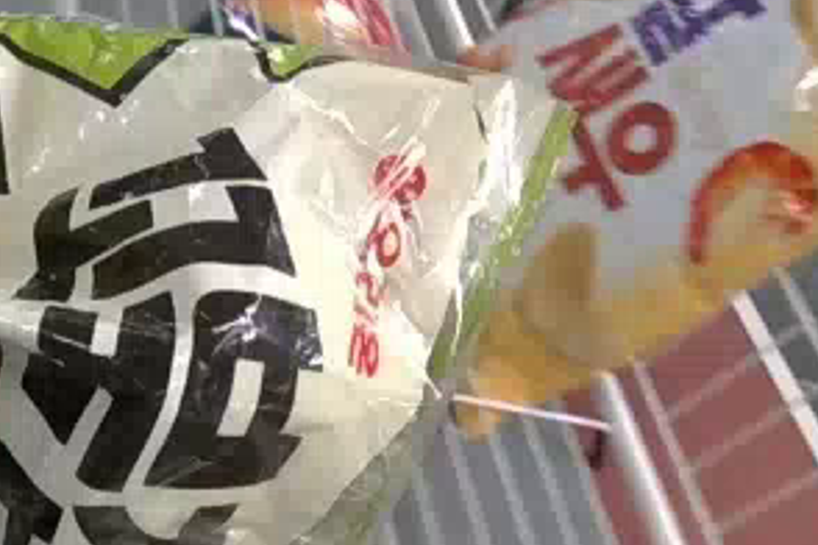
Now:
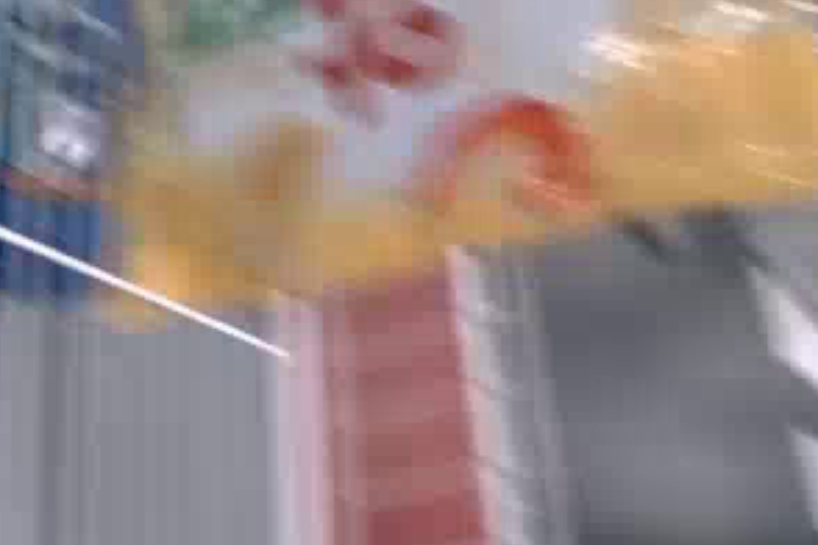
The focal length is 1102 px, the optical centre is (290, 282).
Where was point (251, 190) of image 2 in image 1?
[547, 294]
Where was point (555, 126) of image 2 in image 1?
[783, 159]
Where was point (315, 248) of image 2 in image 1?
[615, 323]
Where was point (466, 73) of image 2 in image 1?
[692, 143]
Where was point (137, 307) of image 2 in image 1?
[482, 419]
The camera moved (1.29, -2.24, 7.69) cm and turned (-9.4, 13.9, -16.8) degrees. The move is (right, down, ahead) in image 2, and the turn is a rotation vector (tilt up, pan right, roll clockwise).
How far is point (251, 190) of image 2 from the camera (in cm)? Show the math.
Match in image 1: (547, 294)
Lens distortion: small
With the camera's turn undone = (547, 294) rotated by (9.4, -13.9, 16.8) degrees = (291, 150)
Disparity in x = 291 - 251 = 40 px
Pixels from centre = 291 - 290 = 1 px
Depth = (focal length · move right - pixels from centre · move ahead) / disparity = (1102 · 1.29 - 1 · 7.69) / 40 = (1421.58 - 7.69) / 40 = 1413.89 / 40 = 35.3 cm
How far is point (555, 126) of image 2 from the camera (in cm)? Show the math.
Match in image 1: (783, 159)
Lens distortion: small
With the camera's turn undone = (783, 159) rotated by (9.4, -13.9, 16.8) degrees = (537, 94)
Disparity in y = 94 - 126 = -32 px
Pixels from centre = 94 - 282 = -188 px
Depth = (focal length · move down - pixels from centre · move ahead) / disparity = (1102 · (-2.24) - (-188) · 7.69) / (-32) = (-2468.48 - (-1445.72)) / (-32) = -1022.76 / (-32) = 32.0 cm
